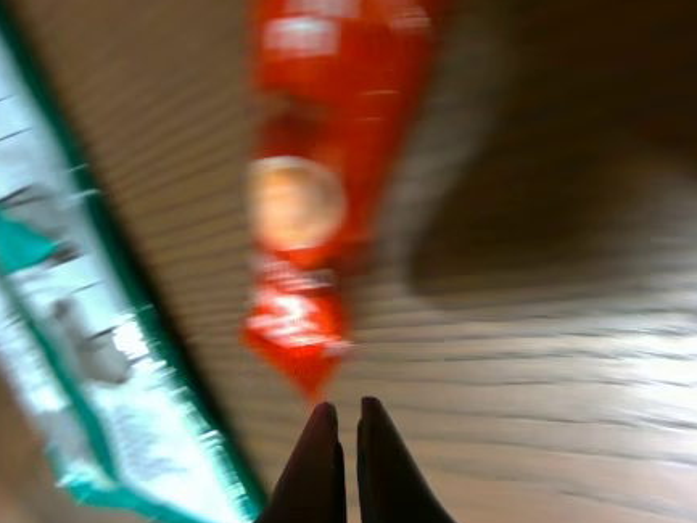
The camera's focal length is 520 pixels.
How far is the spot at (x=387, y=214) from me, looking through this camera? 0.106 metres.
Which is further off, the spot at (x=623, y=261) or the spot at (x=321, y=507)? The spot at (x=623, y=261).
How much distance separates the camera from the spot at (x=417, y=140)? 0.095 metres.
Find the distance between the spot at (x=140, y=221) and the spot at (x=321, y=507). 0.111 metres.
Which sits in front relative to the camera, the spot at (x=449, y=345) or the spot at (x=532, y=185)? The spot at (x=532, y=185).
I want to know how far the spot at (x=140, y=221) is from the camera. 0.148 metres.
Please give distance of the spot at (x=417, y=140) from the spot at (x=623, y=261). 0.041 metres.
what is distance between the spot at (x=387, y=214) and the spot at (x=532, y=185) 0.029 metres.
